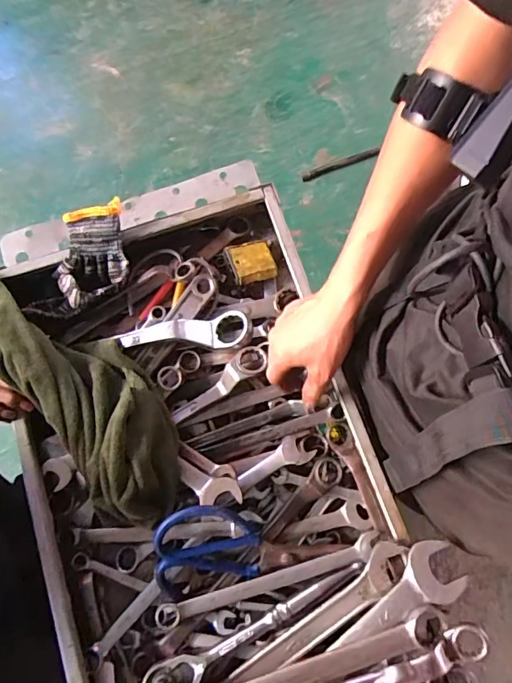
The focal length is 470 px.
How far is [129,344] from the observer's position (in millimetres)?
531

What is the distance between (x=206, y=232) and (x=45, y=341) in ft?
0.74

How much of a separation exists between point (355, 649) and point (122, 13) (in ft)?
6.55

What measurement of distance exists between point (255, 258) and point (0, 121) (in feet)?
4.58

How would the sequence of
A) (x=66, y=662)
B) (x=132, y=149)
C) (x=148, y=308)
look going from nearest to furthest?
(x=66, y=662) < (x=148, y=308) < (x=132, y=149)

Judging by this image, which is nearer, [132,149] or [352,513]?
[352,513]

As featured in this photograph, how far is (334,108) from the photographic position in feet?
5.21

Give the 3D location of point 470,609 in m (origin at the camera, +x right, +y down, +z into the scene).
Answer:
(0.510, 0.635, 1.124)

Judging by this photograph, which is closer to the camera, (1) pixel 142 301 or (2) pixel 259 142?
(1) pixel 142 301

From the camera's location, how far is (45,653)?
591 millimetres

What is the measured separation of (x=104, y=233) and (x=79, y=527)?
31.9cm

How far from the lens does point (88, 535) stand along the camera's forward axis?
50.1 centimetres

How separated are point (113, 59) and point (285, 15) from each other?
2.103ft

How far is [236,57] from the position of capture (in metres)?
1.64

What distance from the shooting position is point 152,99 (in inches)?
61.78

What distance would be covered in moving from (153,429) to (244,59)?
61.87 inches

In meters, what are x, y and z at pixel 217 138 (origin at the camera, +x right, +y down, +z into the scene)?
(-0.124, -0.651, 1.524)

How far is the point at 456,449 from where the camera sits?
313 mm

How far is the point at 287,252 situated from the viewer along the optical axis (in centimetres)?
54.1

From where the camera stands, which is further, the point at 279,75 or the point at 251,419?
the point at 279,75

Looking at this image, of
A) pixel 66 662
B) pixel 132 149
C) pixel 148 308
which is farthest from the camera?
pixel 132 149

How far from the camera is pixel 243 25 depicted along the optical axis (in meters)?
1.68

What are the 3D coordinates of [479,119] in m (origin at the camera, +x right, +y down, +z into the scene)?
(0.149, -0.148, 0.317)
